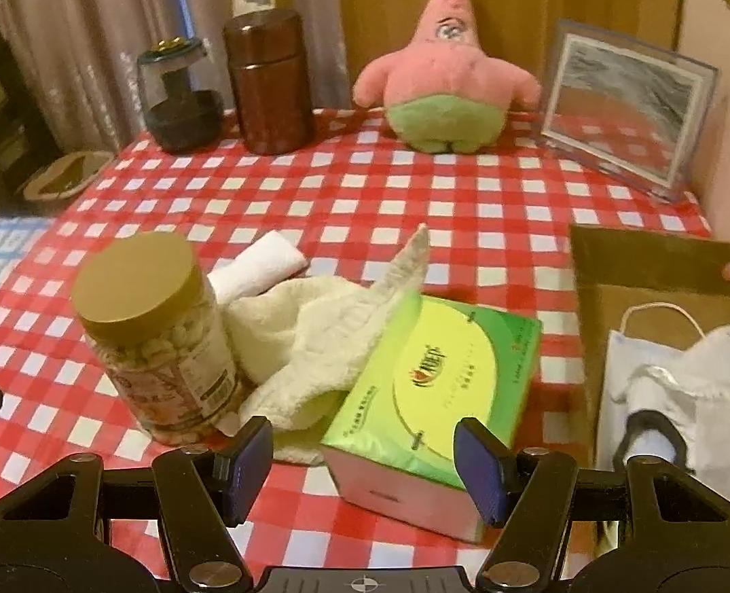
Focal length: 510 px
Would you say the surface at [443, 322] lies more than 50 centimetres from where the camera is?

No.

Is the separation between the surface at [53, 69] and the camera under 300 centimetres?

Yes.

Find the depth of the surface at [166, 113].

Roughly 69.3 centimetres.

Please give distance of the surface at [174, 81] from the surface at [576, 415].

Roughly 68.3 centimetres.

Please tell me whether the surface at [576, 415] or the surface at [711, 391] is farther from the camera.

The surface at [576, 415].

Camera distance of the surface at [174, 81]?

Roughly 67.2 centimetres.

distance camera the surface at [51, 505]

Roughly 7.7 centimetres.

